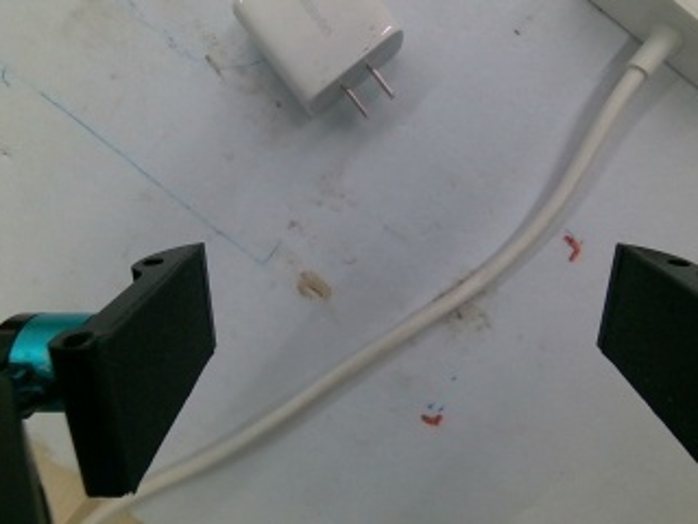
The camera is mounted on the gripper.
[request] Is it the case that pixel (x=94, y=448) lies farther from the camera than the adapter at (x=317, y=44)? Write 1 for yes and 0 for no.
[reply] 0
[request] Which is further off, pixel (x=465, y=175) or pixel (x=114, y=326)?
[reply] pixel (x=465, y=175)
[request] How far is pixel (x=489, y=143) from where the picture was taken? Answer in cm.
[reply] 19.8 cm
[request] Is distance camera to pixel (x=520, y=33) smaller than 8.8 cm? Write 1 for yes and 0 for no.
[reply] 0
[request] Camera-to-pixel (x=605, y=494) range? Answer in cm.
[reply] 20.4 cm
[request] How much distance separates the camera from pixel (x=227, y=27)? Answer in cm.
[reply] 20.4 cm
